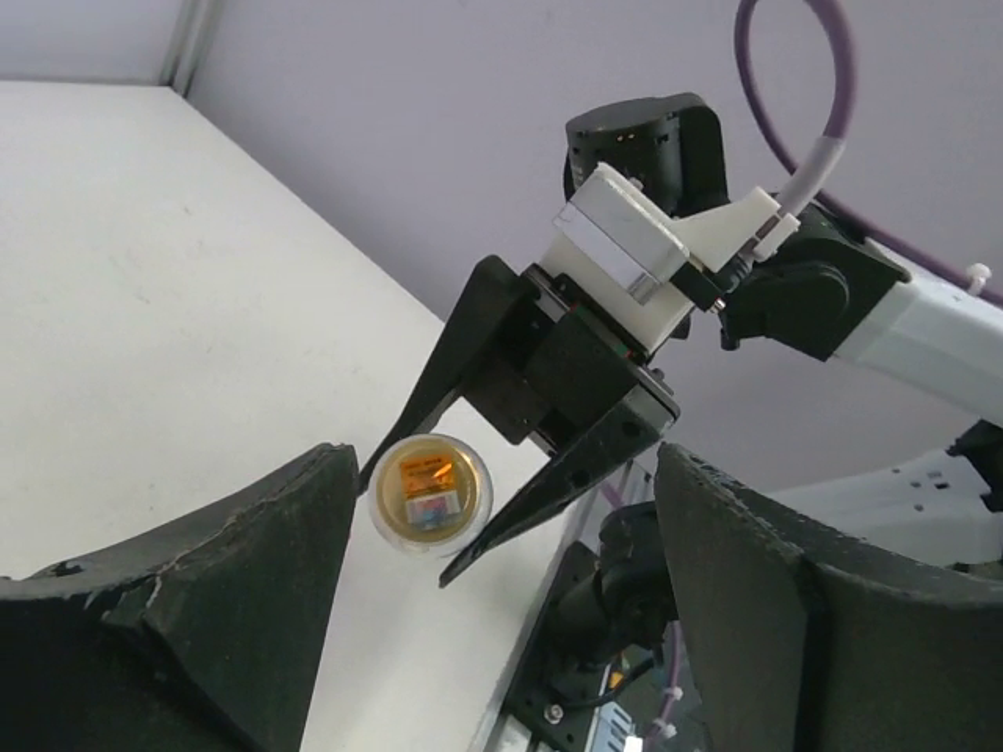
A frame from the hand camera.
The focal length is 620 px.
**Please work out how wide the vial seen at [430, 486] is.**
roughly 1.7 inches

